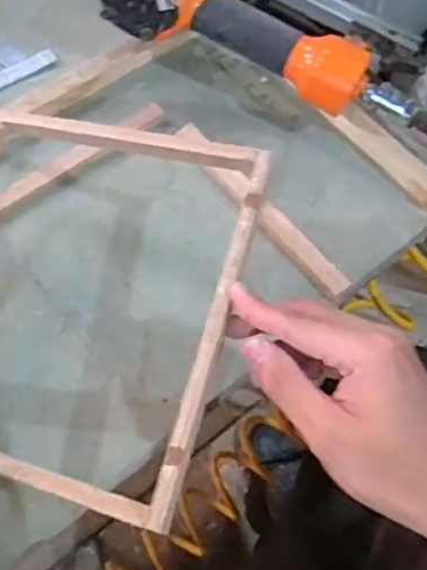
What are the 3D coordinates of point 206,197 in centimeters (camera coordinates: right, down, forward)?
(-0.6, -6.4, 47.2)

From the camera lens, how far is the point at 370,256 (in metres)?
0.467

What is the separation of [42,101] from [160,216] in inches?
4.98

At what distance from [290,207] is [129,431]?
198 millimetres

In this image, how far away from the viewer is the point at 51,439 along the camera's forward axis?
39.4cm

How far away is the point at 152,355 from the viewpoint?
1.382ft

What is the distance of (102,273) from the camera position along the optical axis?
446mm

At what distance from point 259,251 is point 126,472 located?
0.170 meters

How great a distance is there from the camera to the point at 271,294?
17.60 inches

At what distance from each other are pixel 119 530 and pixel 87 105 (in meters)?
0.528

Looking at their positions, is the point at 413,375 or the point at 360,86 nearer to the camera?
the point at 413,375

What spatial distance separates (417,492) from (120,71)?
0.368m

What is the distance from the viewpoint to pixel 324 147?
50.9 cm

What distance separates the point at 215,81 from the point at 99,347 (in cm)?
24.1

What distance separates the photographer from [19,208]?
45.4cm

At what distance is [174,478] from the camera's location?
32.3 centimetres

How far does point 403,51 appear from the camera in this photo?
523mm

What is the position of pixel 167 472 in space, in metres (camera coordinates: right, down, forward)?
(-0.023, 0.090, 0.323)

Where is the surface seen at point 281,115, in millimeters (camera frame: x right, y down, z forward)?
(53, -134, 516)
